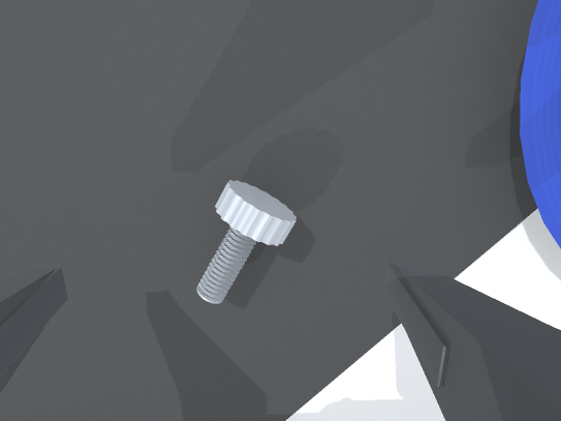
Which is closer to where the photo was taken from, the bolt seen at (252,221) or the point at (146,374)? bolt seen at (252,221)
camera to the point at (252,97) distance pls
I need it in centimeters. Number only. 12
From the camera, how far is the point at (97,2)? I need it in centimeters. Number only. 11
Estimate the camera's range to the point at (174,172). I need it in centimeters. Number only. 12
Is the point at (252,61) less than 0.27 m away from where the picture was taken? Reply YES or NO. YES.
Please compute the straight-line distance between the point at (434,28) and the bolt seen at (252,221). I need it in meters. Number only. 0.08
